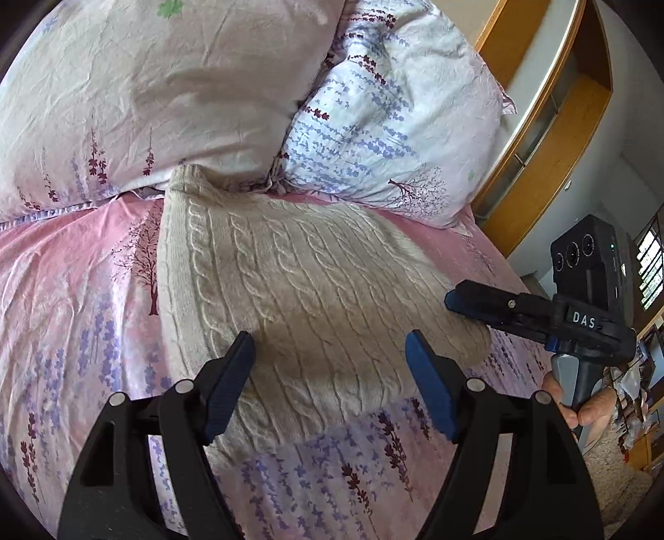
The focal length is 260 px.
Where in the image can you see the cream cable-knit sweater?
(307, 299)

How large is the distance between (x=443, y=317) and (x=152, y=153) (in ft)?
1.00

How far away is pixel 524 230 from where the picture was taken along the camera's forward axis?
51.23 inches

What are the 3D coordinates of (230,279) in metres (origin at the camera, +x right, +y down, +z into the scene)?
(-0.058, 0.005, 0.140)

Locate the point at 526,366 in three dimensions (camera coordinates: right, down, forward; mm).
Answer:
(303, 148, 285)

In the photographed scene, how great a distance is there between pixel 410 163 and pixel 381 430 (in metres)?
0.32

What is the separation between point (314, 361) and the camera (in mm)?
131

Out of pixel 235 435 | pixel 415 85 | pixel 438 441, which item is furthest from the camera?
pixel 415 85

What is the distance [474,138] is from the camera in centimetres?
33.6

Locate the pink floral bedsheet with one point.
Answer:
(70, 299)

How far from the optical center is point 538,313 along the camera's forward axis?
0.393 ft

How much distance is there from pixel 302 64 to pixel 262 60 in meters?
0.05

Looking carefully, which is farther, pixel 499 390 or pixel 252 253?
pixel 499 390

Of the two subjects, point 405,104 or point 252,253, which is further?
point 405,104

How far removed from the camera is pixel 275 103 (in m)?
0.23

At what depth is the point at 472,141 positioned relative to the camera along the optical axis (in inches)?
13.26

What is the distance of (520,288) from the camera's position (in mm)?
475

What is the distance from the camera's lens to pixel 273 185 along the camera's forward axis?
12.38 inches

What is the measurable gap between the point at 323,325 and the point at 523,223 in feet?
5.74
